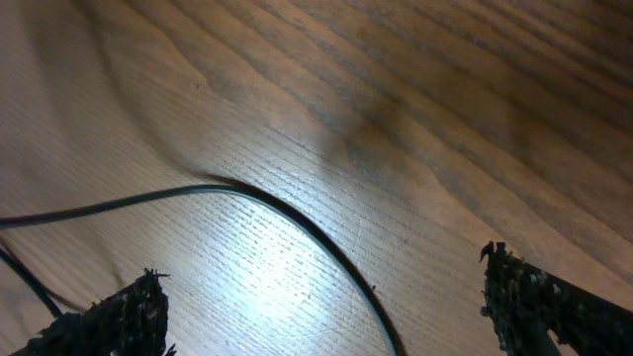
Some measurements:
Find the depth of the spot at <529, 338>. Use inches. Tell me briefly. Answer: About 2.7 inches.
Nearer to camera: the spot at <252, 300>, or the spot at <552, 155>? Tell me briefly. Answer: The spot at <552, 155> is in front.
Identify the one closer to the camera: the spot at <165, 147> or the spot at <617, 258>. Tell me briefly. Answer: The spot at <617, 258> is closer to the camera.
How much is the distance from the spot at <179, 99> to the spot at <532, 97> in inches? Tell me briefly. Answer: My estimate is 6.6 inches.
Tell me how far it is between the spot at <165, 147> and the spot at <552, 155>. Use inches. Tell me briefly. Answer: Approximately 7.4 inches.
how far away is the spot at <532, 97> from the camera in this shot
Use inches. Tell me briefly. Answer: Somewhere near 5.2 inches.
